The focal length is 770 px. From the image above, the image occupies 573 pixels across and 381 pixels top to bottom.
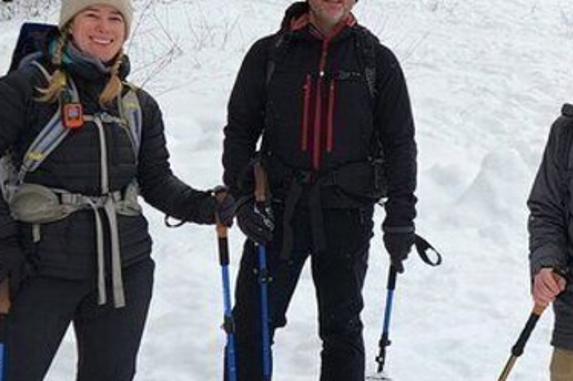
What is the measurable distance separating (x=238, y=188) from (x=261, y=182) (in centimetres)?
14

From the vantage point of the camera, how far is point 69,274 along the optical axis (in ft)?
10.1

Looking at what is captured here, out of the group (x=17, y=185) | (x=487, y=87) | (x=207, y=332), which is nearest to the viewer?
(x=17, y=185)

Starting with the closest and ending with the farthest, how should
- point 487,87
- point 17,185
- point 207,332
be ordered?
point 17,185, point 207,332, point 487,87

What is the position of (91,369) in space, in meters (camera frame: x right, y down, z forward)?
(-0.79, 0.72, 3.25)

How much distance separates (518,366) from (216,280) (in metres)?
2.22

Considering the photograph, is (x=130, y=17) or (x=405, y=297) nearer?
(x=130, y=17)

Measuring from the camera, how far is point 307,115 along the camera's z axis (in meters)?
3.62

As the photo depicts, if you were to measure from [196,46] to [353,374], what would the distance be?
23.8 ft

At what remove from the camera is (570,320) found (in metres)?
3.01

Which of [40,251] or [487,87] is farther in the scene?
[487,87]

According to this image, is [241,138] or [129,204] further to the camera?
[241,138]

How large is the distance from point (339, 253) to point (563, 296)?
109 cm

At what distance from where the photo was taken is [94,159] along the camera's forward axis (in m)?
3.08

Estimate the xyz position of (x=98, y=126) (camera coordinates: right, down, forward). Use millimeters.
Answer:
(-742, -259, 3086)

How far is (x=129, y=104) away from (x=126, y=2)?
43 cm

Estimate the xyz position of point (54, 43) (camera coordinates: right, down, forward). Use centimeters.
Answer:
(-94, -60, 314)

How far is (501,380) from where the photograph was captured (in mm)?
3044

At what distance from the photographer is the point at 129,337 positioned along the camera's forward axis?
3277 mm

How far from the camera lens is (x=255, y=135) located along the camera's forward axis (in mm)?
3873

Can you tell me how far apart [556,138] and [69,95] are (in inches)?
78.0

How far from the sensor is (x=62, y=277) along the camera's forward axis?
3068 mm

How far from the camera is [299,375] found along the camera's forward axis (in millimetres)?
4829
